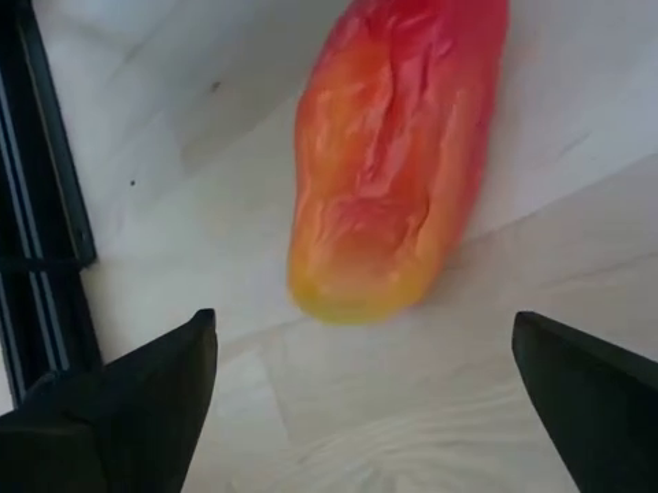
<question>What's the depth to the surface at column 125, row 126 (cm)? Tell me briefly.</question>
<answer>Looks like 26.6 centimetres.</answer>
<question>What's the depth to the surface at column 115, row 455 (cm)? Tell me briefly.</question>
<answer>Looks like 6.3 centimetres.</answer>
<question>What's the depth to the surface at column 469, row 25 (cm)? Tell me briefly.</question>
<answer>Looks like 11.8 centimetres.</answer>
<question>What's the depth to the surface at column 313, row 430 (cm)? Tell me briefly.</question>
<answer>Looks like 19.6 centimetres.</answer>
<question>What's the depth to the surface at column 91, row 63 (cm)? Tell me briefly.</question>
<answer>Looks like 28.5 centimetres.</answer>
